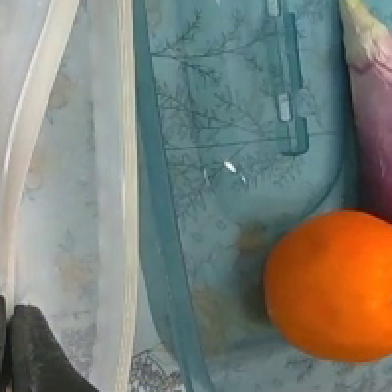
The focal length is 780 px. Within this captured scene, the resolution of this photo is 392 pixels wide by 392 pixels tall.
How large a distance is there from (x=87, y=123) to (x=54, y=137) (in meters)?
0.018

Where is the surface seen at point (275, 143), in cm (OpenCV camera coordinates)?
(3.9, -2.7, 42.5)

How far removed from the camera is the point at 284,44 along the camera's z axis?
16.56 inches

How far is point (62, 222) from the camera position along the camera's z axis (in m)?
0.357

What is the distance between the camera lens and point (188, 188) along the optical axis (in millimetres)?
396

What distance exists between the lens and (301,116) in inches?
17.07

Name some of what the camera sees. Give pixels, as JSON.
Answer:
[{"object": "zipper", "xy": [50, 42]}]

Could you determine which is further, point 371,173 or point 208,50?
point 371,173

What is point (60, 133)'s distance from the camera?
0.351 metres

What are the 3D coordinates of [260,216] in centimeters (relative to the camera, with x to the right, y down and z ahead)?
(3.2, 1.1, 42.5)

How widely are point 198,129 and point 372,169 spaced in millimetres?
100

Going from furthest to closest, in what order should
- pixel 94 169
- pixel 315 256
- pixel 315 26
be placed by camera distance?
pixel 315 26, pixel 315 256, pixel 94 169

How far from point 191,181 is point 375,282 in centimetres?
9.7

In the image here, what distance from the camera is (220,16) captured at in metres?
0.396

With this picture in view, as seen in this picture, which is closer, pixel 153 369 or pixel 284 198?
pixel 153 369

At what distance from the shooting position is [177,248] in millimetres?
392

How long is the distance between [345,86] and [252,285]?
11.9 cm

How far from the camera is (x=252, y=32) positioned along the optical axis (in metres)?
0.408
